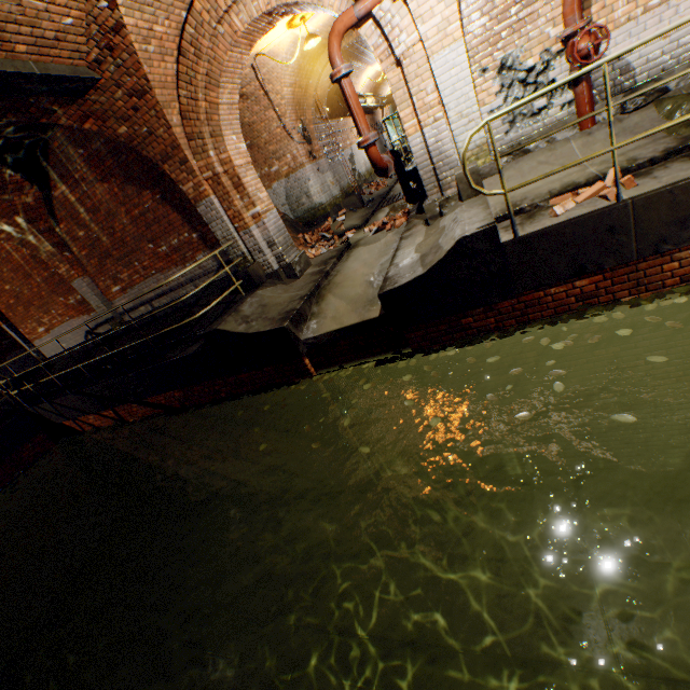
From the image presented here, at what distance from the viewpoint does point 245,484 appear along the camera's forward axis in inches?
352

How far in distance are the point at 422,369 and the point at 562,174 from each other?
335 centimetres

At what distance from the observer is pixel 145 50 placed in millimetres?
5219

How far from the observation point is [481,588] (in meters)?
5.71

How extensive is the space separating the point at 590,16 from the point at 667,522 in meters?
7.07

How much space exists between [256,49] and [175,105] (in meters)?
3.09

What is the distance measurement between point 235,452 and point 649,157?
8.82 metres

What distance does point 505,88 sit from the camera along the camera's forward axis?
5.08 metres

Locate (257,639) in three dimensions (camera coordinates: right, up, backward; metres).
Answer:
(-1.75, -5.86, -6.85)

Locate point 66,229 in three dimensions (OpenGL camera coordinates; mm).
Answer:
(-6974, 2900, -8633)

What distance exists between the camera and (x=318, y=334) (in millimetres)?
5789

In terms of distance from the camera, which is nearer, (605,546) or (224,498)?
(605,546)

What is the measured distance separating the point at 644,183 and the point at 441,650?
699 cm

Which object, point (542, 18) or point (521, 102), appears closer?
point (521, 102)

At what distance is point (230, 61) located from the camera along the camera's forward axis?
5.92 metres

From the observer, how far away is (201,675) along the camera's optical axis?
691 cm

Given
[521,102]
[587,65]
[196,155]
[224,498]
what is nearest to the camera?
[521,102]

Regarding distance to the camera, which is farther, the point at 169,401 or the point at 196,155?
the point at 169,401

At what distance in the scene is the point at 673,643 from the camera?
172 inches

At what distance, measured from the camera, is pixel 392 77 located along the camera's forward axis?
5.38 m

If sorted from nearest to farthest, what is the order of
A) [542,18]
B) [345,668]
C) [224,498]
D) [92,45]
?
[542,18] → [92,45] → [345,668] → [224,498]

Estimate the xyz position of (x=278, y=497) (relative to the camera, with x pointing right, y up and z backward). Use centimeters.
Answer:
(-163, -376, -850)

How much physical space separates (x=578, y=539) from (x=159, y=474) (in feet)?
33.1
